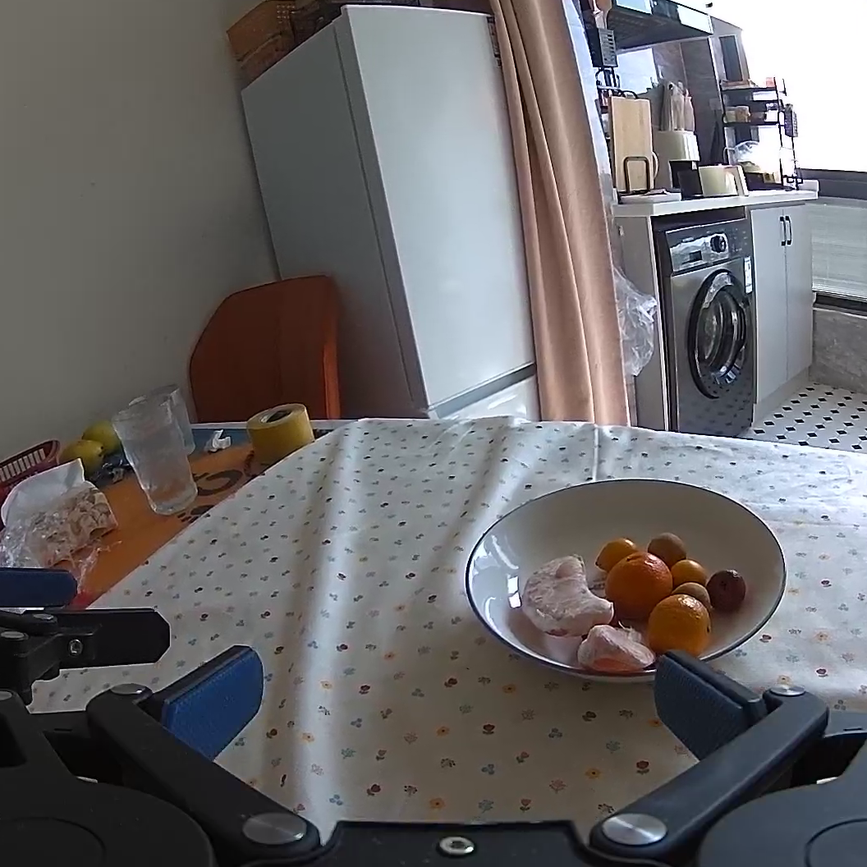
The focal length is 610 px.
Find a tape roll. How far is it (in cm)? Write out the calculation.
Pixel: (280, 432)
Edge pixels: (251, 443), (310, 423)
Span in pixels = √((310 - 251)² + (443 - 423)²) = 62 px
Real span ≈ 7.7 cm
Depth = focal length × real span / span in pixels = 610 × 7.7 / 62 = 75.8 cm
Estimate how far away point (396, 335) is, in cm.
119.8
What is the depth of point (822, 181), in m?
2.098
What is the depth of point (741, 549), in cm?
38.2
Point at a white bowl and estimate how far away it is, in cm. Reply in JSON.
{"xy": [576, 520], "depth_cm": 45.5}
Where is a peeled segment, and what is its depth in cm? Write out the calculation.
Pixel: (558, 602)
Edge pixels: (533, 623), (587, 585)
Span in pixels = √((587 - 533)² + (623 - 585)²) = 66 px
Real span ≈ 4.1 cm
Depth = focal length × real span / span in pixels = 610 × 4.1 / 66 = 37.9 cm
